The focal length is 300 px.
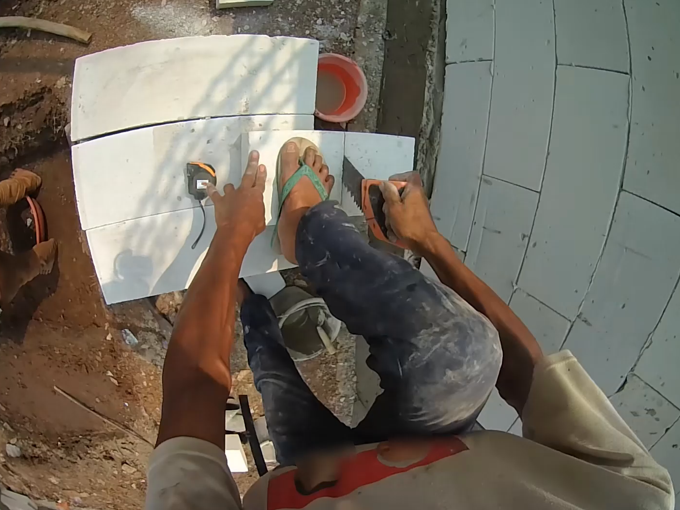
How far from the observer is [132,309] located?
0.974 meters

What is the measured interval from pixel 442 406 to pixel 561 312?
0.566 meters

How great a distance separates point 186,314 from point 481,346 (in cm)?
28.8

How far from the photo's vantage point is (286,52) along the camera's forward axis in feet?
1.852

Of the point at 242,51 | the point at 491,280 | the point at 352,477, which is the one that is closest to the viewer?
the point at 352,477

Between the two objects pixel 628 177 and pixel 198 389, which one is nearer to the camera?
pixel 198 389

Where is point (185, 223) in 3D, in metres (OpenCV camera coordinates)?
(-0.353, -0.073, 0.614)

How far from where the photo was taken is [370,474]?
0.687 ft

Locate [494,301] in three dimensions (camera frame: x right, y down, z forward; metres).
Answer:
(0.203, 0.060, 0.354)

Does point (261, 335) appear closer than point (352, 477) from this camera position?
No

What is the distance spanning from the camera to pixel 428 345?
0.722ft

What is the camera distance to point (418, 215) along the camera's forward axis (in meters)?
0.435

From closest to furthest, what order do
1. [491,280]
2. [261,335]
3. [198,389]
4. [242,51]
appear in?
1. [198,389]
2. [242,51]
3. [491,280]
4. [261,335]

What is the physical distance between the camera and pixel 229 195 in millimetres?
483

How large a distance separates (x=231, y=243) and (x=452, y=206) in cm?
72.0

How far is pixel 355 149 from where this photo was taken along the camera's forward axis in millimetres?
644

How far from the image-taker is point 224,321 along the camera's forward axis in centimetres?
32.5

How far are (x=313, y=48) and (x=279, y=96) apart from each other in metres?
0.152

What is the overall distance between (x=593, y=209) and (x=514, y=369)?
430 millimetres

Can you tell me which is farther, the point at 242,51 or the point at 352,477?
the point at 242,51

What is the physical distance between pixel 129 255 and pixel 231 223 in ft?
1.201

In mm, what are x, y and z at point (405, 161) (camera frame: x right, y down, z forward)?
(161, -236, 713)

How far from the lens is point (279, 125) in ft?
2.082
